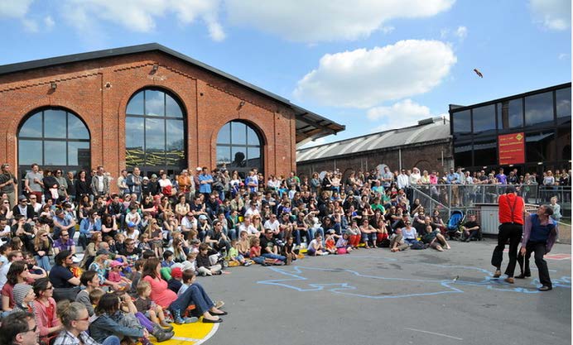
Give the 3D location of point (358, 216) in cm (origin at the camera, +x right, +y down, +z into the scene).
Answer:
(275, 167, 1778)

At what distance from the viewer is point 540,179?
78.3 feet

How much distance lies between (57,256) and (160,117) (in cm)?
1528

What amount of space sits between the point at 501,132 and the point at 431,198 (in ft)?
35.3

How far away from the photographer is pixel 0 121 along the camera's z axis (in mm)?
19141

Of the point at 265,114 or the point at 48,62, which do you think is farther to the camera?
the point at 265,114

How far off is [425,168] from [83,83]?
2324cm

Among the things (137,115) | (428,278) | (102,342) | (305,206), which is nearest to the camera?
(102,342)

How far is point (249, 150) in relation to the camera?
24.5 metres

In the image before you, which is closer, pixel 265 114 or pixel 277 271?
pixel 277 271

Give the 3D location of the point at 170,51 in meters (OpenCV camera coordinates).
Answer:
(-5.49, -5.74, 22.23)

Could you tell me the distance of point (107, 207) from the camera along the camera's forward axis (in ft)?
47.5

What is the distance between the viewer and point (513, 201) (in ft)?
31.2

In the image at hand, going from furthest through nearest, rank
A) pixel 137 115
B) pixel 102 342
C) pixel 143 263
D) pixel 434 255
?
pixel 137 115 > pixel 434 255 > pixel 143 263 > pixel 102 342

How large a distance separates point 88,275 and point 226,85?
1770cm

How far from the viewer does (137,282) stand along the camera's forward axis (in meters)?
8.59

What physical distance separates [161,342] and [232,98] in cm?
1845

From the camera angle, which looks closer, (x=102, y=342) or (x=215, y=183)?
(x=102, y=342)

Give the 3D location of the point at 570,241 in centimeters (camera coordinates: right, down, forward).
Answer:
(985, 239, 1625)

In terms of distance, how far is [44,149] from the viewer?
20.2 metres

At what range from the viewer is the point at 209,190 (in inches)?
700

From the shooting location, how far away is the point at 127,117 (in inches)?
854

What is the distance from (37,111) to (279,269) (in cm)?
1397
